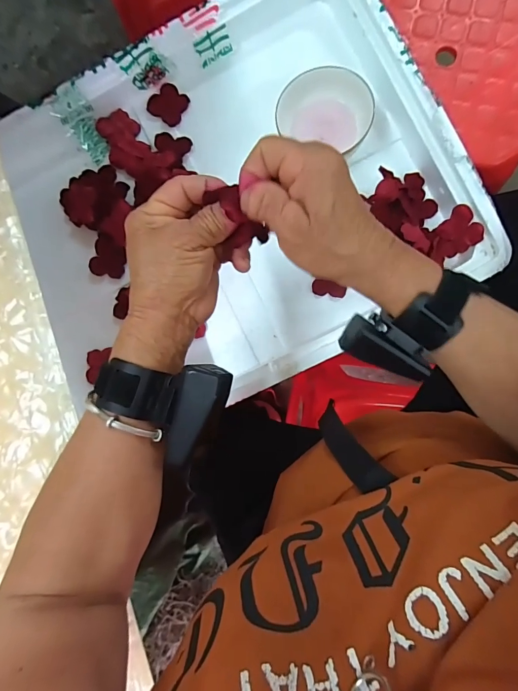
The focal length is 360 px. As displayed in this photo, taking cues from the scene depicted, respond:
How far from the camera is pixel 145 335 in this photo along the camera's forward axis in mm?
249

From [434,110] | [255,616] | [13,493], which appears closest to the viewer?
[255,616]

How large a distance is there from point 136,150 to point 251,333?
0.966 feet

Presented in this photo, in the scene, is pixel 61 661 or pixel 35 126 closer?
pixel 61 661

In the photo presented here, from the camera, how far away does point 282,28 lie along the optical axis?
1.574 ft

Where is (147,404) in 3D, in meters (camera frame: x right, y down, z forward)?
(-0.077, 0.040, 0.250)

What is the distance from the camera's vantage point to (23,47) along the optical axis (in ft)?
3.560

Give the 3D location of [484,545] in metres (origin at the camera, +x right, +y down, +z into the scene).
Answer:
(0.097, 0.086, 0.157)

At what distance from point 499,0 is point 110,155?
1.833 ft

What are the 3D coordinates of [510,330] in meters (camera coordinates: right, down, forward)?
(0.160, -0.010, 0.232)

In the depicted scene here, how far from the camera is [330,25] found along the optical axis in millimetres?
468

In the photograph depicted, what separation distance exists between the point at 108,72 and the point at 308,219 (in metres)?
0.422

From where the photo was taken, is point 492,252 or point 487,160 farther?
point 487,160

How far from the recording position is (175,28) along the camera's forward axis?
1.482 feet

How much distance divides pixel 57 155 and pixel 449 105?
534 millimetres

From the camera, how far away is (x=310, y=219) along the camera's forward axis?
216 millimetres

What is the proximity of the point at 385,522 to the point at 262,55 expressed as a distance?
568mm

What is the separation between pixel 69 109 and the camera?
469mm

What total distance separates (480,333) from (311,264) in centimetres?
11.6

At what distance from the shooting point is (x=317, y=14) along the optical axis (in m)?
0.470

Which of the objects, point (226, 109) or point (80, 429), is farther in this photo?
point (226, 109)

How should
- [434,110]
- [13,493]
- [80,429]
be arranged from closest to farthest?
[80,429] < [13,493] < [434,110]

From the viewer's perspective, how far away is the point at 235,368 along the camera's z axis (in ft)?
1.598
